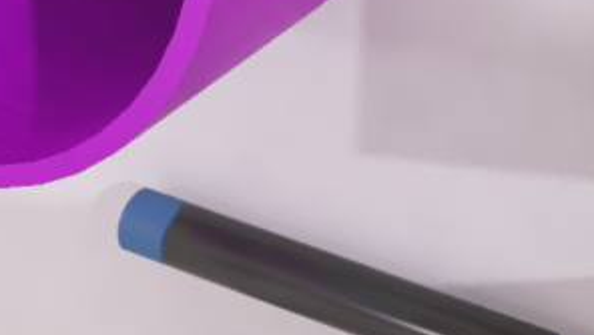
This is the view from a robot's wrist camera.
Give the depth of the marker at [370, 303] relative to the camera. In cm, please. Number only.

18.3

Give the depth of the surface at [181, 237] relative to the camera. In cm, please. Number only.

19.4

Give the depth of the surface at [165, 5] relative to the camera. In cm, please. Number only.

16.8

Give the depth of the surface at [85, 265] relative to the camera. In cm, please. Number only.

22.7

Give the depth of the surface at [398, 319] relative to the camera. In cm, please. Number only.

18.1

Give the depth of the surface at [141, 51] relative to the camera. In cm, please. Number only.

14.6

